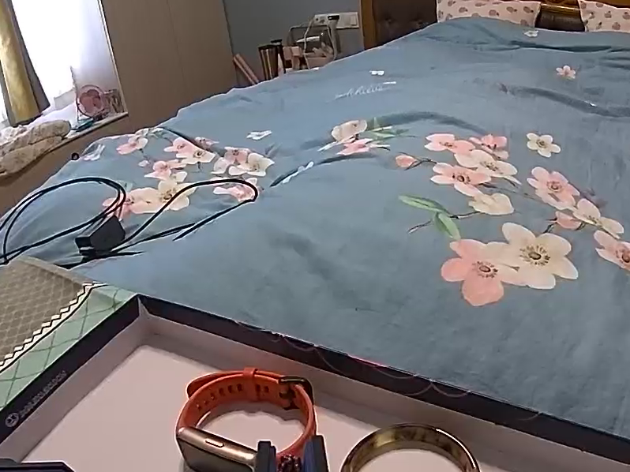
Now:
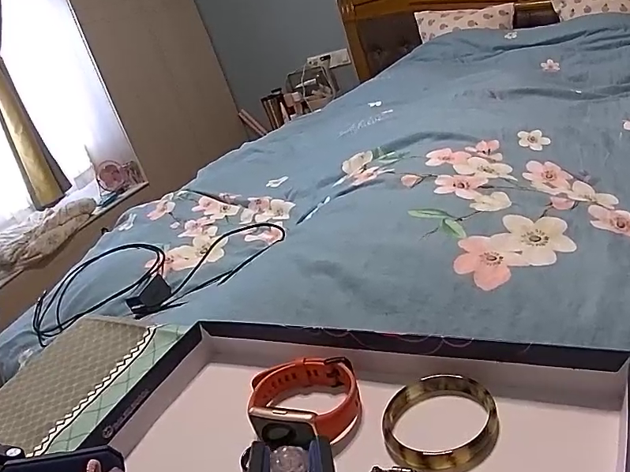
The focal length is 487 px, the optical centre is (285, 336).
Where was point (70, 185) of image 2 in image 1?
[48, 105]
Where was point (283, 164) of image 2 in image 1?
[269, 117]
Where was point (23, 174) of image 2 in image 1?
[2, 87]
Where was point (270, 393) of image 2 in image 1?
[207, 404]
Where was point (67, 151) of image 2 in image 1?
[50, 71]
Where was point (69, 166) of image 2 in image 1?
[50, 86]
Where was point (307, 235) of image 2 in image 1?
[282, 201]
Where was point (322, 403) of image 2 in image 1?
[271, 430]
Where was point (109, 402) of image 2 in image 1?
[25, 372]
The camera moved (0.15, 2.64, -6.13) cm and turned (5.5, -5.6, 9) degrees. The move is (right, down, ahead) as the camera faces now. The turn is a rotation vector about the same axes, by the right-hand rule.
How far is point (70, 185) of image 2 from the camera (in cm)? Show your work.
Same point in image 1: (48, 105)
Lens distortion: too large to triangulate
Depth by eye ≈ 236.6 cm
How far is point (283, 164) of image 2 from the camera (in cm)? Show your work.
Same point in image 1: (269, 117)
Lens distortion: too large to triangulate
Depth by eye ≈ 114.1 cm
